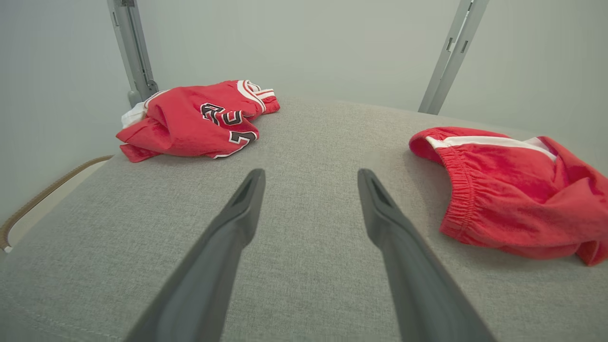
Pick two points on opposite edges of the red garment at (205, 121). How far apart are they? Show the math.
Physical size ≈ 21.5 cm
Endpoints: (118, 132), (269, 113)
Size in the image = sqrt((269 - 118)^2 + (132 - 113)^2) = 152 px
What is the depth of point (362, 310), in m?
0.179
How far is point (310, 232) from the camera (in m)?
0.221
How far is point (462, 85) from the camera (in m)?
0.747
